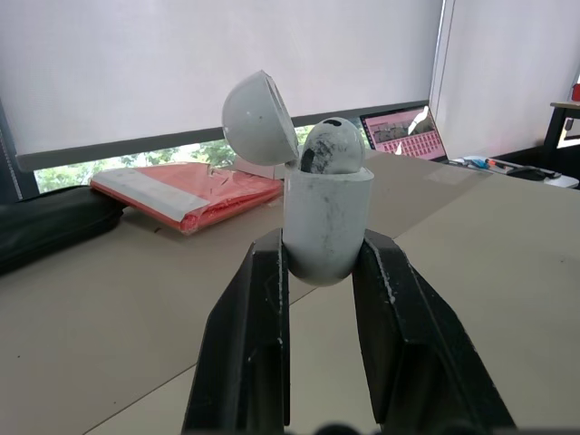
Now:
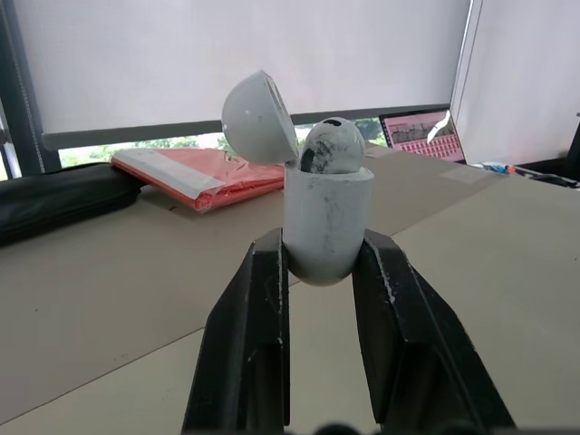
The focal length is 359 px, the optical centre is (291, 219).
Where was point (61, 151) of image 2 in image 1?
[37, 173]
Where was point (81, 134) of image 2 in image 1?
[56, 153]
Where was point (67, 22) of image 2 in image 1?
[34, 38]
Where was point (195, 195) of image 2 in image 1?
[180, 217]
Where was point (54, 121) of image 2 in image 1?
[28, 141]
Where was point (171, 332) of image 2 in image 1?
[164, 371]
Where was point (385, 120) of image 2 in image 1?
[366, 121]
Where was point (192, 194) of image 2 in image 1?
[177, 216]
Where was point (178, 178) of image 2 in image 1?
[161, 200]
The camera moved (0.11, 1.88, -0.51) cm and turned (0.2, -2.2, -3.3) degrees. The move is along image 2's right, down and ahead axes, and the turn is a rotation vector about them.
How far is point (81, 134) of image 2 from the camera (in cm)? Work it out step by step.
Match in image 1: (56, 153)
Lens distortion: small
Corrected for the turn = (56, 153) rotated by (-0.2, 2.2, 3.3) degrees = (79, 143)
Parallax in y = 143 - 134 = 9 px, too small to triangulate
Depth ≈ 65.6 cm
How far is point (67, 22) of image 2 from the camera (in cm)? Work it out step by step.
Match in image 1: (34, 38)
Lens distortion: small
Corrected for the turn = (34, 38) rotated by (-0.2, 2.2, 3.3) degrees = (65, 30)
Parallax in y = 30 - 22 = 8 px, too small to triangulate
Depth ≈ 59.3 cm
